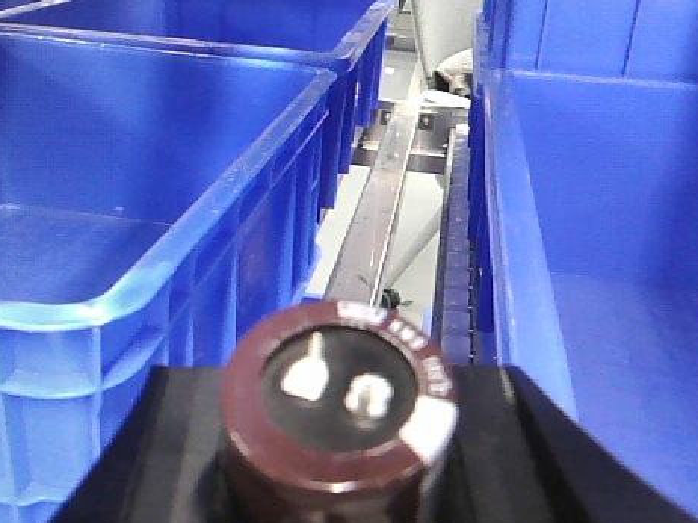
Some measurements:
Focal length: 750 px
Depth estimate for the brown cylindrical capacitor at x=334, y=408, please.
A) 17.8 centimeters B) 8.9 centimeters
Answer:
B) 8.9 centimeters
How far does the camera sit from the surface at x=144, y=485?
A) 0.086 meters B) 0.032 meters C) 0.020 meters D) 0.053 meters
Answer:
A) 0.086 meters
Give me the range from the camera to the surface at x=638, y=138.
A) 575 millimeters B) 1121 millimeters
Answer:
A) 575 millimeters
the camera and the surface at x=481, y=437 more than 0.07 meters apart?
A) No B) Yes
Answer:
B) Yes
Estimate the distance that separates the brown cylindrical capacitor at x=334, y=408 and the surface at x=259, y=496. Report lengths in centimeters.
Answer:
1.3 centimeters
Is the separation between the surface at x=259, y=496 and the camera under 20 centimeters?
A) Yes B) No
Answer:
A) Yes
